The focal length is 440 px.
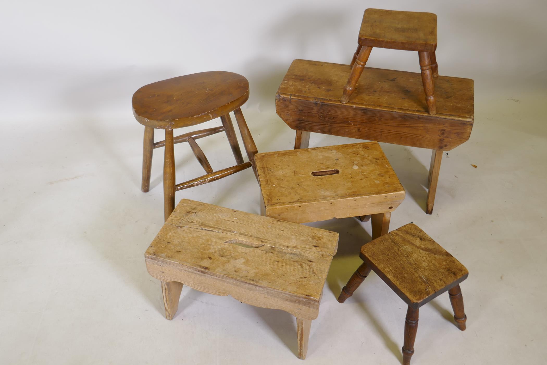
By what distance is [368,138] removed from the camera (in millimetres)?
2273

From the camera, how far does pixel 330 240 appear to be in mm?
1713

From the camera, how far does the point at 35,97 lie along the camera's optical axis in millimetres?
3080

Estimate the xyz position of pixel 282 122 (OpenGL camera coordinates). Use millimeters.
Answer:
(63, 416, -3090)

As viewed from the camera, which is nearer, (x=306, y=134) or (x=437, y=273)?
(x=437, y=273)

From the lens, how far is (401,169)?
2.66m

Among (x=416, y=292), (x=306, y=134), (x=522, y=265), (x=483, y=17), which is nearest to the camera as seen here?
(x=416, y=292)

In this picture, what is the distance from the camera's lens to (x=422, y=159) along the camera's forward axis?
2.73m

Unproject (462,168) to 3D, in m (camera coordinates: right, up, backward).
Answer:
(1.13, 0.09, -2.66)

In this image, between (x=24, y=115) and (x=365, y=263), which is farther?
(x=24, y=115)

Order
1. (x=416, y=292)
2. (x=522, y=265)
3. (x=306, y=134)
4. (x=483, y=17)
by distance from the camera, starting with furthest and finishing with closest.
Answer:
1. (x=483, y=17)
2. (x=306, y=134)
3. (x=522, y=265)
4. (x=416, y=292)

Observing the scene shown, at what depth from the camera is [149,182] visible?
2467mm

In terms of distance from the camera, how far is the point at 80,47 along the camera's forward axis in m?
2.89

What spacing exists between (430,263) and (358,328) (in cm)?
41

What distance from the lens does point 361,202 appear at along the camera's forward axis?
73.5 inches

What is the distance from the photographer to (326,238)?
172 centimetres

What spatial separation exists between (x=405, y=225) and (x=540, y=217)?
0.99 metres

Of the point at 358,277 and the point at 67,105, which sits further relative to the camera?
the point at 67,105

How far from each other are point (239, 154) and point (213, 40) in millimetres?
886

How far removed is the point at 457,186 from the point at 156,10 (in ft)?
6.91

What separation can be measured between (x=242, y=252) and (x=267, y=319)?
0.38 m

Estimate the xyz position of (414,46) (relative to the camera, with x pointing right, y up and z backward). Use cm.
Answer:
(61, 59, -193)

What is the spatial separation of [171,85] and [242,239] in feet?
3.01
